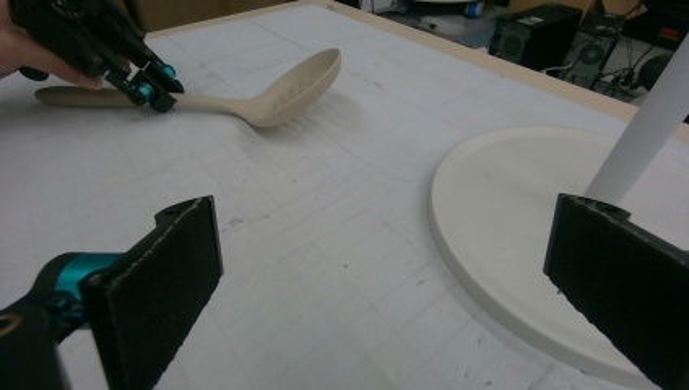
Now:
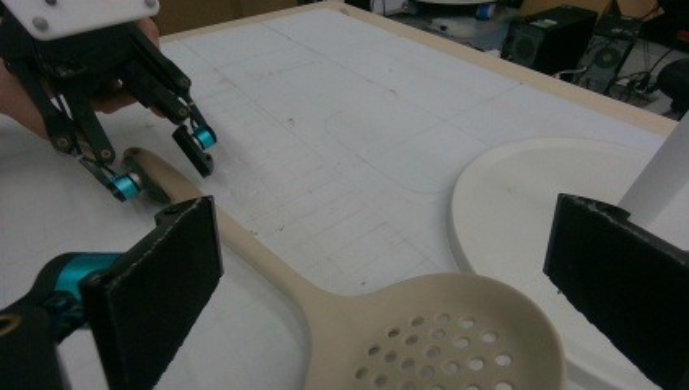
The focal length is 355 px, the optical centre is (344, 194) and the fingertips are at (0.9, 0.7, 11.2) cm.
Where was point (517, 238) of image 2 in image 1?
[495, 221]
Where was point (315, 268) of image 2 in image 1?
[299, 252]
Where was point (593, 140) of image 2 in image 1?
[570, 128]
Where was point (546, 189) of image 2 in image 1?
[524, 175]
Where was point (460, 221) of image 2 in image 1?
[440, 206]
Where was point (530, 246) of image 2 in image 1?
[509, 227]
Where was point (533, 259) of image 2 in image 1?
[511, 240]
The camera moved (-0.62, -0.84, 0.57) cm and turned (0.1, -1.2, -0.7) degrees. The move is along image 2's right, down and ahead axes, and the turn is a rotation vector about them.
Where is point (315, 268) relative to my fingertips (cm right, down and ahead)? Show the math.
In image 1: (299, 252)
Lens distortion: small
Without the rotation = (299, 252) rotated by (-0.1, 1.2, 0.7) degrees = (306, 252)
Disparity in y = 252 − 268 = -16 px
Pixels from centre = 252 − 194 = 58 px
Depth = (focal length × move down − pixels from centre × move ahead) / disparity = (355 × (-0.84) − 58 × 0.57) / (-16) = (-298.2 − 33.06) / (-16) = -331.26 / (-16) = 20.7 cm
Right of the camera = (x − centre x) × depth / focal length = (315 − 344) × 20.7 / 355 = -1.7 cm
Down from the camera = (y − centre y) × depth / focal length = (268 − 194) × 20.7 / 355 = 4.3 cm
Offset = (right, down, depth) − fingertips = (-1.7, 4.3, 20.7) − (0.9, 0.7, 11.2) = (-2.6, 3.6, 9.5) cm
Is that point where the fingertips would close? no
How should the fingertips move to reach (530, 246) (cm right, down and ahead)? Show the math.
In image 1: (509, 227)
Lens distortion: small
Without the rotation = (509, 227) rotated by (-0.1, 1.2, 0.7) degrees = (518, 230)
Disparity in y = 230 − 246 = -16 px
Pixels from centre = 230 − 194 = 36 px
Depth = (focal length × move down − pixels from centre × move ahead) / disparity = (355 × (-0.84) − 36 × 0.57) / (-16) = (-298.2 − 20.52) / (-16) = -318.72 / (-16) = 19.9 cm
Right of the camera = (x − centre x) × depth / focal length = (530 − 344) × 19.9 / 355 = 10.4 cm
Down from the camera = (y − centre y) × depth / focal length = (246 − 194) × 19.9 / 355 = 2.9 cm
Offset = (right, down, depth) − fingertips = (10.4, 2.9, 19.9) − (0.9, 0.7, 11.2) = (9.5, 2.2, 8.7) cm
Is that point where the fingertips would close? no
